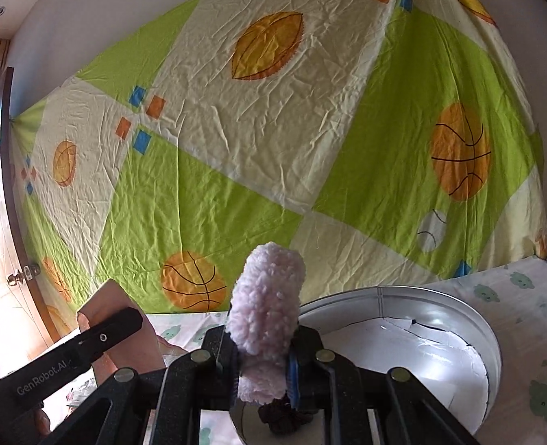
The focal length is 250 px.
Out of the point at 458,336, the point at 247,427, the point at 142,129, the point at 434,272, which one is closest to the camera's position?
the point at 247,427

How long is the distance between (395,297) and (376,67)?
34.5 cm

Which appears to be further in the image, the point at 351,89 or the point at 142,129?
the point at 142,129

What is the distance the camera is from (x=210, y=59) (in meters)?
0.361

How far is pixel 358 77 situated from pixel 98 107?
53.3cm

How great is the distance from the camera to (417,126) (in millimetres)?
341

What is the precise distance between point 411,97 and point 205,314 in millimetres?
571

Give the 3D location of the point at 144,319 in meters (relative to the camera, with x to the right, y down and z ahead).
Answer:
(-0.096, 0.071, 0.158)

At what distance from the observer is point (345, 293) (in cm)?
32.5

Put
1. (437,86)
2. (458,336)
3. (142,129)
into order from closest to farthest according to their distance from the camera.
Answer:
1. (458,336)
2. (437,86)
3. (142,129)

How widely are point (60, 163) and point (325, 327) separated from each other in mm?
733

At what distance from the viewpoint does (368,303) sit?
320 mm

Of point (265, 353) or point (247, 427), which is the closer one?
point (265, 353)

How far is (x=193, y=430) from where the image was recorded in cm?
4.6

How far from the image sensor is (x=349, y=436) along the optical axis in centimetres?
4.2

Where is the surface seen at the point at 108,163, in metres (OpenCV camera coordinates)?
(-0.349, -0.135, 0.441)

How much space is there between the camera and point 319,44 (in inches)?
12.74

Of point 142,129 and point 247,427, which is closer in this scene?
point 247,427

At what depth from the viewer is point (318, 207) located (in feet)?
1.302

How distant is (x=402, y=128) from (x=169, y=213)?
1.424 feet

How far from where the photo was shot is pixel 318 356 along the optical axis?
0.252 feet

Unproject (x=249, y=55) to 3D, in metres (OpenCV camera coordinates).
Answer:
(-0.035, -0.282, 0.349)

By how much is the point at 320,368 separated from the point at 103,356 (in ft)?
0.449
